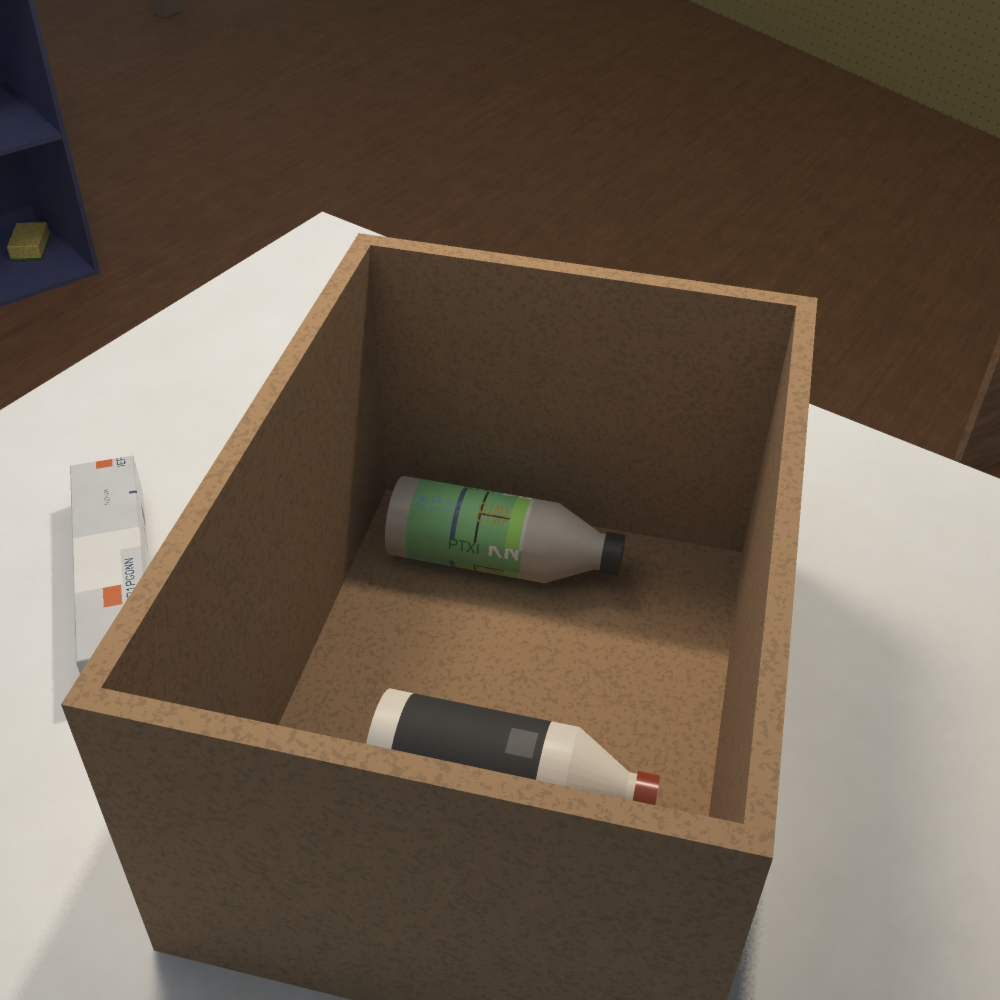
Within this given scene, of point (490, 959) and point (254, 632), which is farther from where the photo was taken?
point (254, 632)

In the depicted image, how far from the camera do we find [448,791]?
0.484 meters

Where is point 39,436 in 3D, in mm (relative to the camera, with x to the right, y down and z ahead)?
(-375, -52, 976)

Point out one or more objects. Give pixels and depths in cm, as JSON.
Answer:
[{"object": "bottle", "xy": [495, 533], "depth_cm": 82.8}]

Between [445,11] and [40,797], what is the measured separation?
346.7 cm

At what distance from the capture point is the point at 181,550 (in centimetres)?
57.7

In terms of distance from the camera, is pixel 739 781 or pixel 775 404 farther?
pixel 775 404

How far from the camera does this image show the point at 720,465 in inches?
33.02

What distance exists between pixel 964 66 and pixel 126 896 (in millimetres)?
3182

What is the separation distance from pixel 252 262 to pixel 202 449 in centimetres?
28.2

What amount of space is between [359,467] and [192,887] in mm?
336

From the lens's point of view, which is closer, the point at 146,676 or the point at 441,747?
the point at 146,676

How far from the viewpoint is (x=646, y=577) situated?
0.868 meters

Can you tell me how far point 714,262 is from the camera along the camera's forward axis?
269.5 cm

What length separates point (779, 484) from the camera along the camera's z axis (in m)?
0.620

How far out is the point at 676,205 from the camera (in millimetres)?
2880

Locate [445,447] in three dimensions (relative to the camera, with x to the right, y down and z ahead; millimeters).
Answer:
(-40, -39, 888)

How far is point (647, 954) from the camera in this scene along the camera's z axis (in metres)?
0.534
